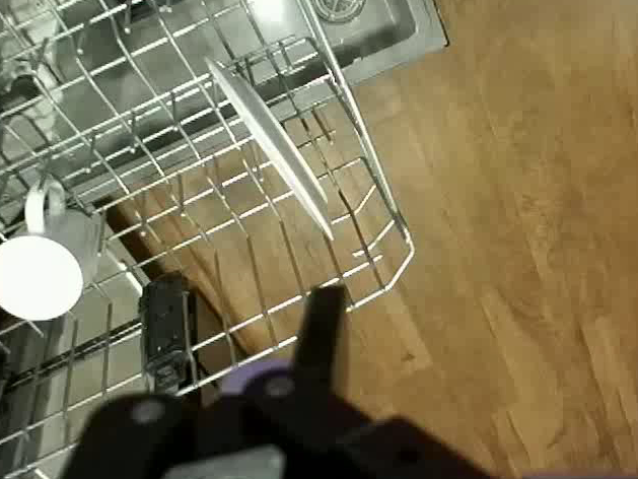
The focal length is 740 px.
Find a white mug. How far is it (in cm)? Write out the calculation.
Position in the image: (41, 269)
Endpoints: (13, 315), (75, 210)
Span in the image = √((75 - 13)² + (315 - 210)²) = 122 px
Real span ≈ 11.9 cm
Distance = focal length × real span / span in the image = 740 × 11.9 / 122 = 72.2 cm
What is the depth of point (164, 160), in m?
0.81
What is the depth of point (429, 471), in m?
0.09
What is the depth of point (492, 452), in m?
2.05
